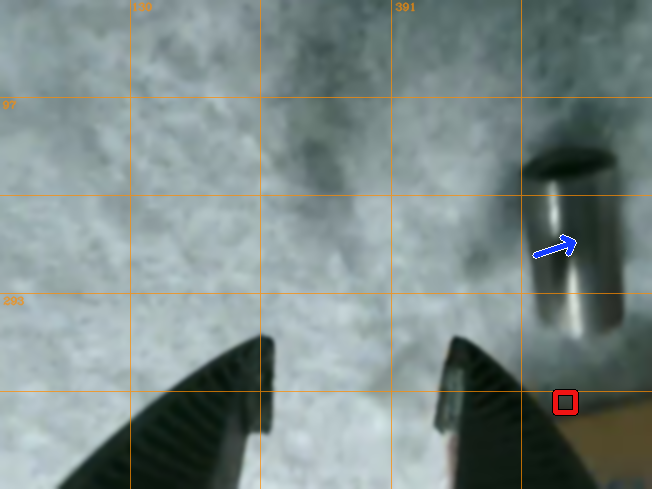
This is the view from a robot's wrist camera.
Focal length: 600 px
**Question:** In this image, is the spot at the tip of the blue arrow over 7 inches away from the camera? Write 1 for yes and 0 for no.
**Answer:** 0

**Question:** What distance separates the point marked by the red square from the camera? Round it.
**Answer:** about 6 inches

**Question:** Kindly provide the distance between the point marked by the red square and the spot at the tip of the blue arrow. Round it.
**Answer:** about 2 inches

